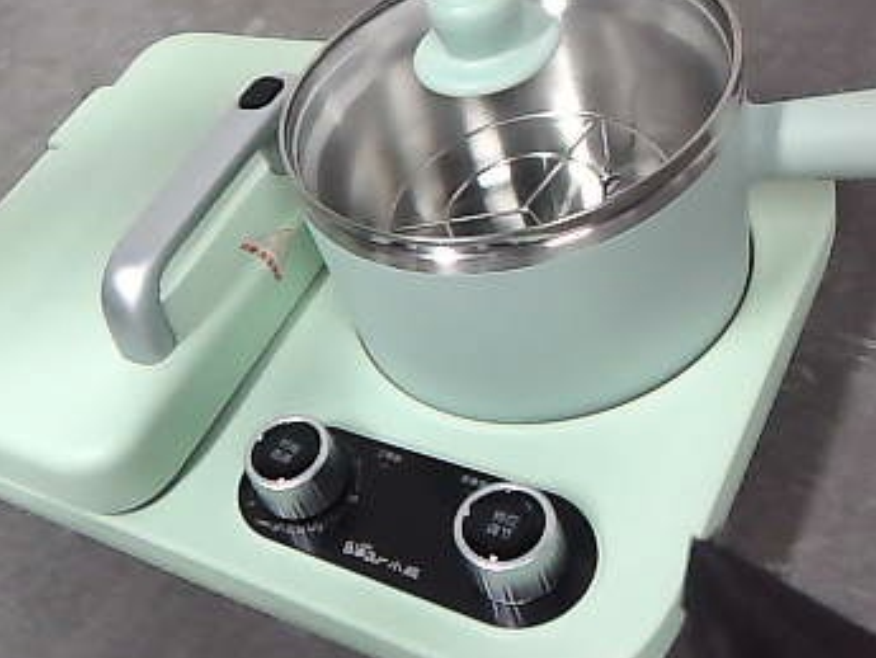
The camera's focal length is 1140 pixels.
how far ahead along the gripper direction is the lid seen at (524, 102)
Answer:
282 mm from the fingertips.
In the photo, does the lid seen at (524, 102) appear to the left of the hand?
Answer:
No
